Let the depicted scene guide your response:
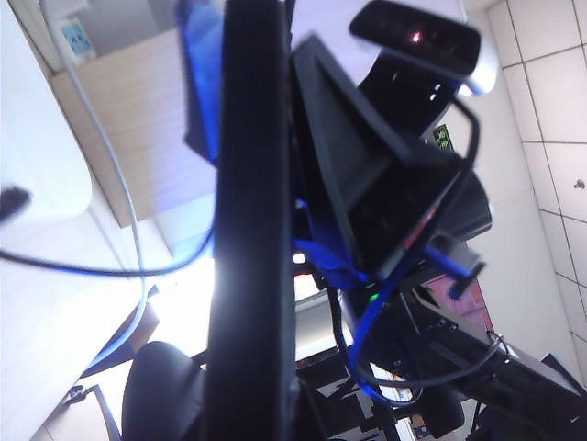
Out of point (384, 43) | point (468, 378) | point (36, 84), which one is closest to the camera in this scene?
point (384, 43)

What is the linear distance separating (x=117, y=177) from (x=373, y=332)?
398 mm

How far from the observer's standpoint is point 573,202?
11.571 feet

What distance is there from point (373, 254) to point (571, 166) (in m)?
3.957

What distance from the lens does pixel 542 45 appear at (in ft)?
10.877

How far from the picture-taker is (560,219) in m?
3.711

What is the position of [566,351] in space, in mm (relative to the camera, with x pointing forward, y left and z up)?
(4106, -2604, -1275)

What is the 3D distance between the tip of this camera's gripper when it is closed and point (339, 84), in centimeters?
8.4

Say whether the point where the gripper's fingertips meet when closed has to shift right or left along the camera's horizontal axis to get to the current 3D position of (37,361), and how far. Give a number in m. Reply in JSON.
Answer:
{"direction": "left", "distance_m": 0.198}

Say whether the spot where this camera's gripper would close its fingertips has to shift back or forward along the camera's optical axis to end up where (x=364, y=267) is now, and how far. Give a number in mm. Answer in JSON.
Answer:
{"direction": "forward", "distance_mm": 56}

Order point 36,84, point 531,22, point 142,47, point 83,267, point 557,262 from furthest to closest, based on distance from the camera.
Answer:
1. point 557,262
2. point 531,22
3. point 142,47
4. point 83,267
5. point 36,84

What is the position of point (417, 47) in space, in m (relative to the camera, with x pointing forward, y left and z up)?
(0.209, -0.058, 0.087)

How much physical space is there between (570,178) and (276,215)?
4085 mm

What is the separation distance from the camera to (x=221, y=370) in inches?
2.44

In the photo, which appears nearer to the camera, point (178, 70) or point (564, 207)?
point (178, 70)

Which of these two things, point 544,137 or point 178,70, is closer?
point 178,70

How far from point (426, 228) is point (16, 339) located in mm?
316

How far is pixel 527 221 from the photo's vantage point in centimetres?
392.6

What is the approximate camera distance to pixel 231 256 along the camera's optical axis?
0.219 feet

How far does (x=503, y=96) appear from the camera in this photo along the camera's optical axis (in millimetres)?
3790

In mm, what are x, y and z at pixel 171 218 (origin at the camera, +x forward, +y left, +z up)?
(653, 204, 5)

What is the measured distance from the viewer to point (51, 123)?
1.209ft

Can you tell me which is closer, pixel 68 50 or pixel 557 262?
pixel 68 50

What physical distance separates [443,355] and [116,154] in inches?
17.37

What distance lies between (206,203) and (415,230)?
1.741 ft

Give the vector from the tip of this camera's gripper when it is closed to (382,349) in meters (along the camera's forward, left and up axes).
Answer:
(0.188, -0.065, -0.049)

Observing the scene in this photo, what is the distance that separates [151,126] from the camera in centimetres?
52.0
